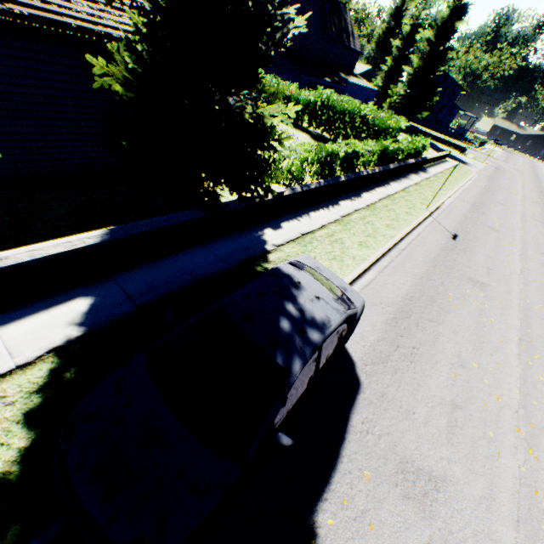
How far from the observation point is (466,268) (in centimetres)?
1039

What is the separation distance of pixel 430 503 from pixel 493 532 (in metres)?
0.94

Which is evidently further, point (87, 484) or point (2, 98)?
point (2, 98)

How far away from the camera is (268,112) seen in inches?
280

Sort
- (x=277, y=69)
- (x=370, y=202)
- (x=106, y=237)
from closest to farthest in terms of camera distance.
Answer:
(x=106, y=237)
(x=370, y=202)
(x=277, y=69)

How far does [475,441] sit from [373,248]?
5.84 metres

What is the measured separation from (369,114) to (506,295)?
15.1 m

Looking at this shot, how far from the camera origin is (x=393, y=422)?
4.77 meters

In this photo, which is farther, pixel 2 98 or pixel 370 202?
pixel 370 202

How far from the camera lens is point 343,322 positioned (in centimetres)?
416

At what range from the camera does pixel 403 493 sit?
156 inches

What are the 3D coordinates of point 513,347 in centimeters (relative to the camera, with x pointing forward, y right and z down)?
(740, 658, 205)

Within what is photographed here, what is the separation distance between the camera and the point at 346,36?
124ft

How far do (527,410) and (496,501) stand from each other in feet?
8.54

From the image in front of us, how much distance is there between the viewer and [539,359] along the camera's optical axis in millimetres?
7285

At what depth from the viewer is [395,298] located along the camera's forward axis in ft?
25.0

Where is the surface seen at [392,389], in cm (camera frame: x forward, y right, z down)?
(529, 234, 229)

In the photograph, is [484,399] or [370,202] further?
[370,202]

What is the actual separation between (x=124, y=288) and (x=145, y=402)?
2947mm

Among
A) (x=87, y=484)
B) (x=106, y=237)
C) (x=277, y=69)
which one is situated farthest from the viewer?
(x=277, y=69)

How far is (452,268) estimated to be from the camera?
10.1 metres

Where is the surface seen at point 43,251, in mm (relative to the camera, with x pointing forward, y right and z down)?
(4473, -3753, -342)

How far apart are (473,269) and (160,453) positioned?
11942 mm
